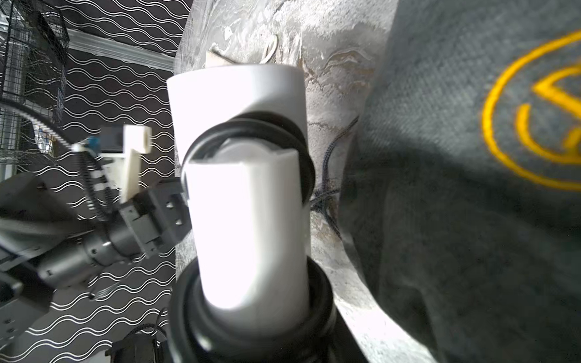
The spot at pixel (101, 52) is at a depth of 65.8 cm.
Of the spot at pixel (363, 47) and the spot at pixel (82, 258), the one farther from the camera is the spot at pixel (82, 258).
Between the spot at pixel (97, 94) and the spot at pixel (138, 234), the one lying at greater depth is the spot at pixel (97, 94).
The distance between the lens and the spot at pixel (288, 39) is 22.1 cm.
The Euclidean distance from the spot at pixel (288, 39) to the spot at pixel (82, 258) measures 31.4 cm.
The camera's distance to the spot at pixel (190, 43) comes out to 54.9 cm.
